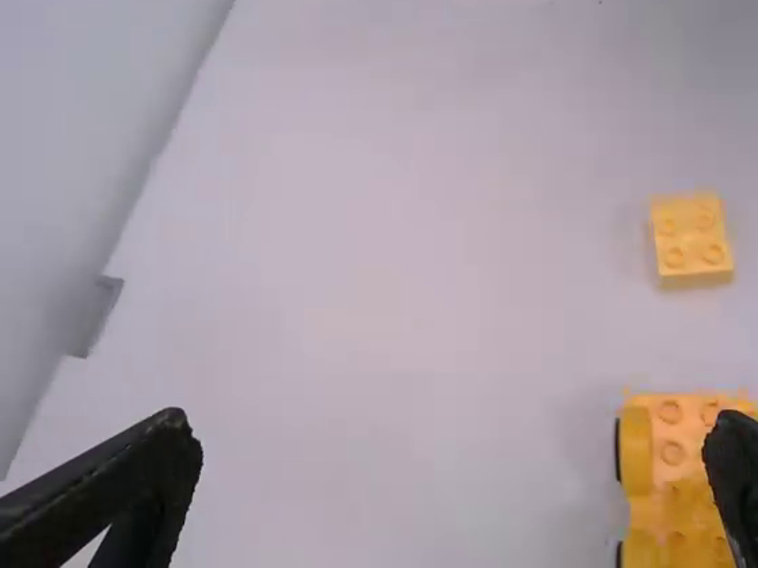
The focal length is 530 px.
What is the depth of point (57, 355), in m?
0.43
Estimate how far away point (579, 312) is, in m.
0.27
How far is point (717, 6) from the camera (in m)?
0.32
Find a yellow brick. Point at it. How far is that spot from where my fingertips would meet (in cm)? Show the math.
Where the fingertips would meet: pixel (448, 439), depth ≈ 9.5 cm
Yellow brick: pixel (688, 228), depth ≈ 24.9 cm
Forward = object depth - fingertip depth = 24.9 - 9.5 = 15.4 cm
Right of the fingertips ≈ 11.4 cm
Down from the fingertips ≈ -4.4 cm
Total distance = √(forward² + right² + down²) = √(15.4² + 11.4² + (-4.4)²) = 19.7 cm
